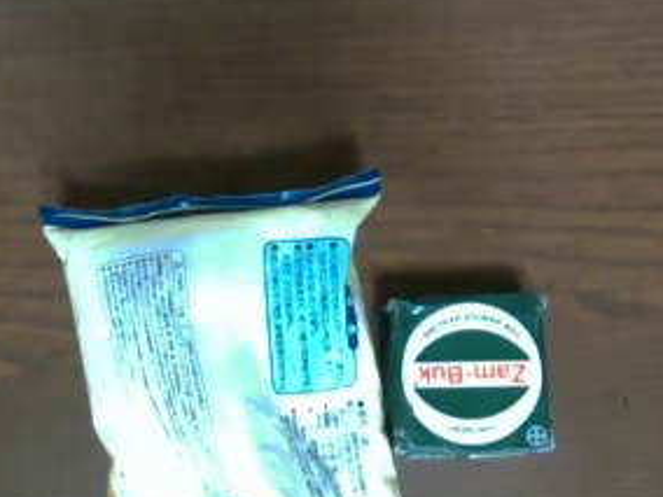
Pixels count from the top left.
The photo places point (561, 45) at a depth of 36 centimetres.
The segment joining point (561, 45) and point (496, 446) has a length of 18 centimetres.
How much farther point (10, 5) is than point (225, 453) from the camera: 7 centimetres.
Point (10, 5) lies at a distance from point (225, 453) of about 22 centimetres.
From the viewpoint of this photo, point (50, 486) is 30 centimetres away.
